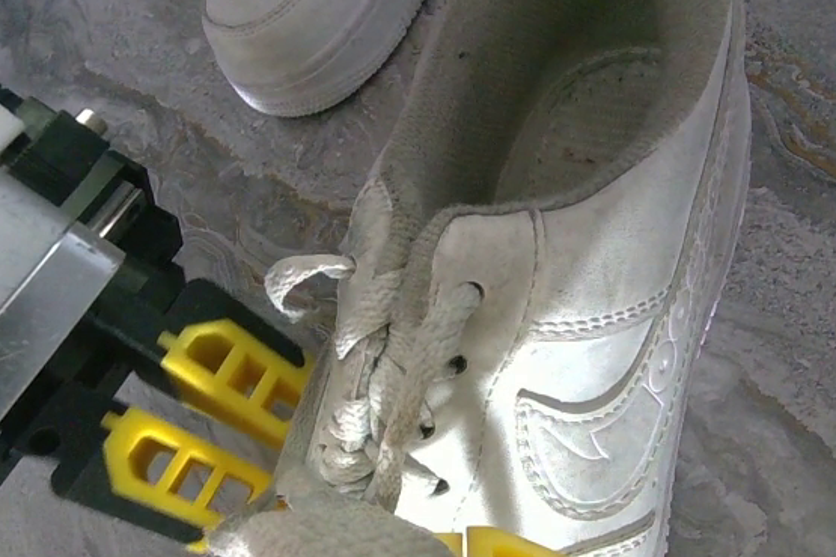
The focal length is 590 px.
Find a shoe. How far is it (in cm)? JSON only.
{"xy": [299, 42], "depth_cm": 23.2}
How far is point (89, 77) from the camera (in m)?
0.34
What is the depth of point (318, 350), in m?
0.23
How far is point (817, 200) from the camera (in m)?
0.18
